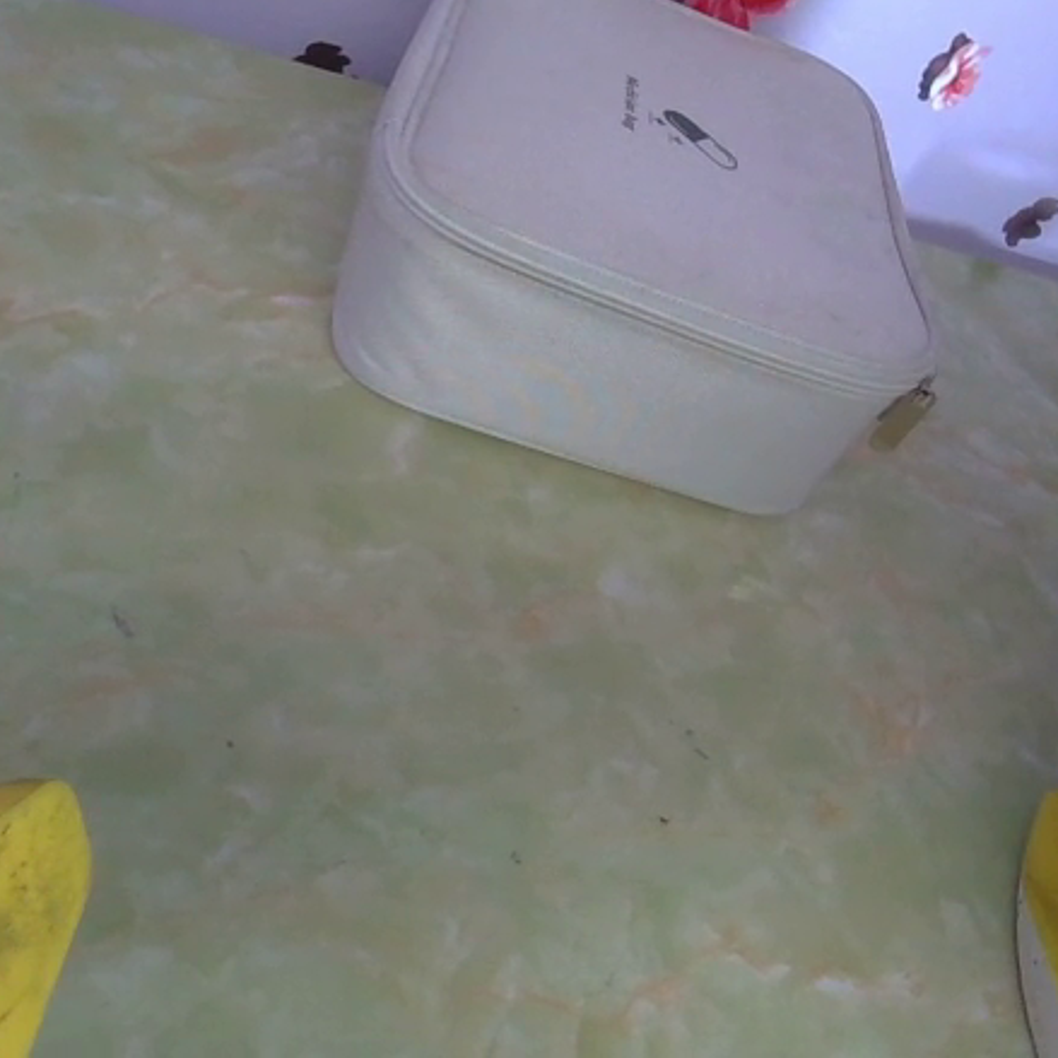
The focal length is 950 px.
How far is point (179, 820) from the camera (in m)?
0.255
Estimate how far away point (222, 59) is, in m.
0.480
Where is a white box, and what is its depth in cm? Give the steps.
Location: (627, 261)
Edge pixels: (374, 142), (929, 327)
Size in pixels = √((929 − 374)² + (327 − 142)²) = 585 px
Physical size ≈ 22.3 cm
Depth = focal length × physical size / size in pixels = 950 × 22.3 / 585 = 36.2 cm
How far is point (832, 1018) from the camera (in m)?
0.285
